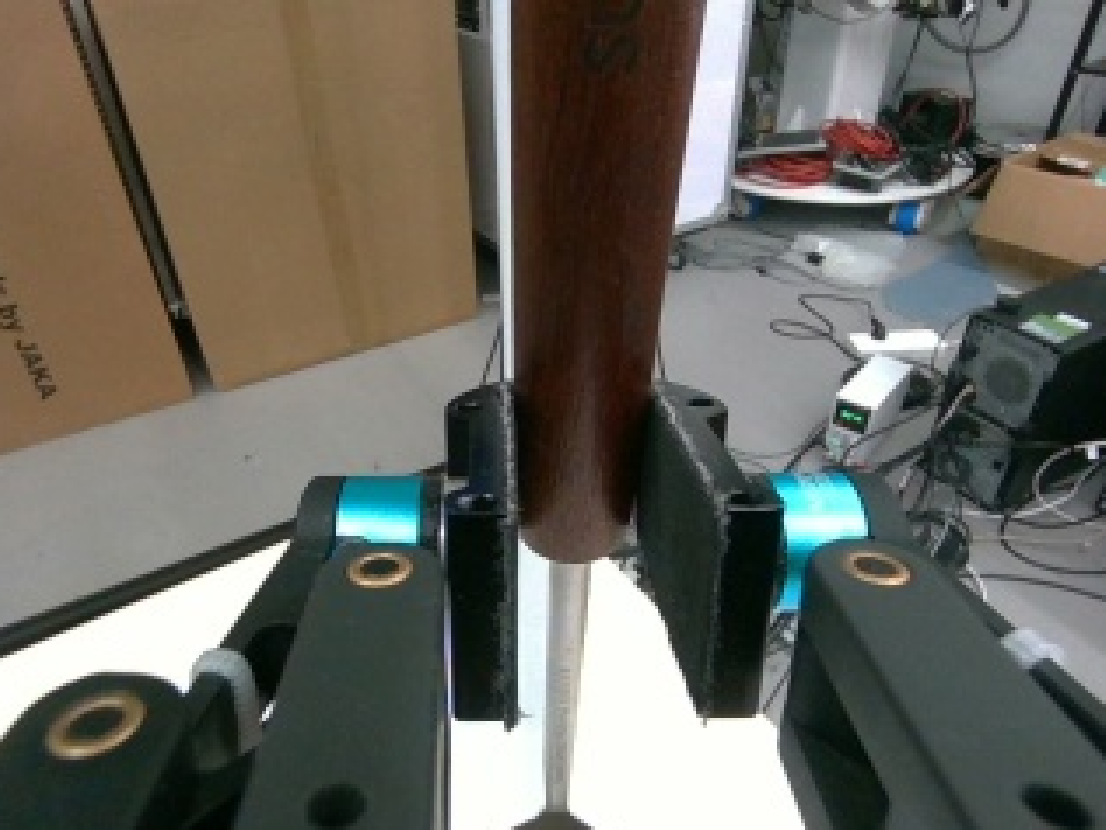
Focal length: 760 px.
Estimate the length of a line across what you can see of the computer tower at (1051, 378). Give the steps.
Physical span ≈ 50.8 cm
Edge pixels: (993, 506), (1104, 263)
Apparent span = √((1104 - 993)² + (506 - 263)²) = 267 px
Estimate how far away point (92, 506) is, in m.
1.601
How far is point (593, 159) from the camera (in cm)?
7.9
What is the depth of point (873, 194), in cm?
238.8
